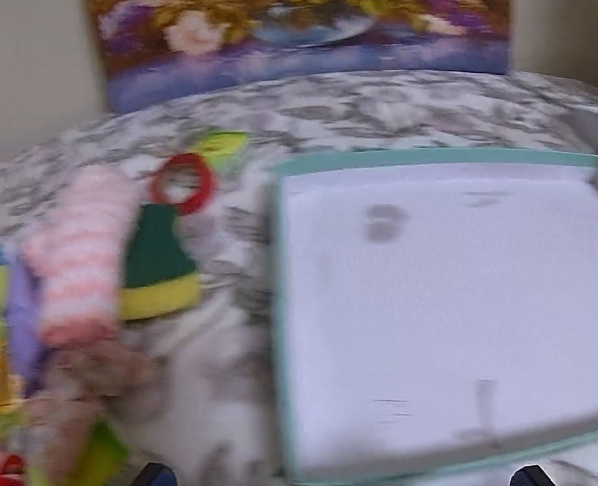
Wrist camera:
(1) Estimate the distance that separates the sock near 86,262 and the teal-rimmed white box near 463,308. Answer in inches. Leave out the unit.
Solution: 8.3
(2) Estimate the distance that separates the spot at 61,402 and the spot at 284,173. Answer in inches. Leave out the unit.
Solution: 8.5
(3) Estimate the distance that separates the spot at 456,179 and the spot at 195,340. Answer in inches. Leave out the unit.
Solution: 9.3
